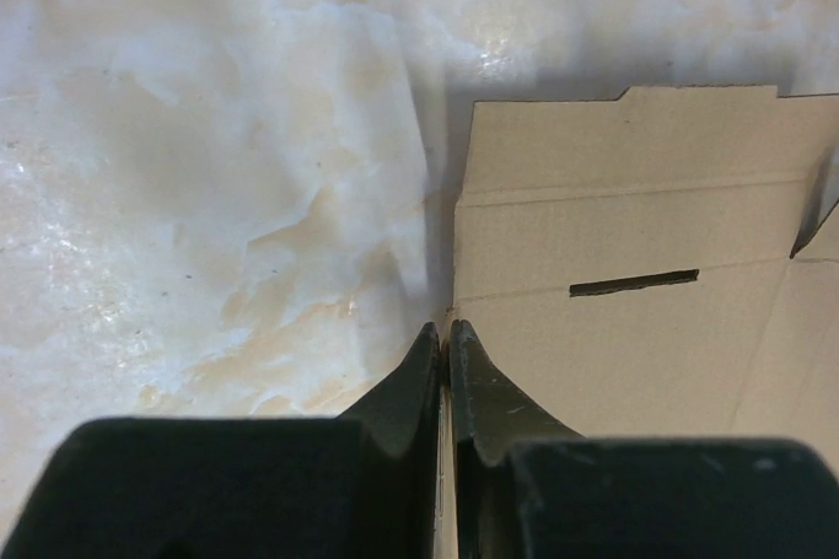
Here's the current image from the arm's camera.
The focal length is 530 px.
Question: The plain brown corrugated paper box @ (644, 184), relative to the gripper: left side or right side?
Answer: Right.

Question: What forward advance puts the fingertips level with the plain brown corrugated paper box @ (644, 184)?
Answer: About 5.2 cm.

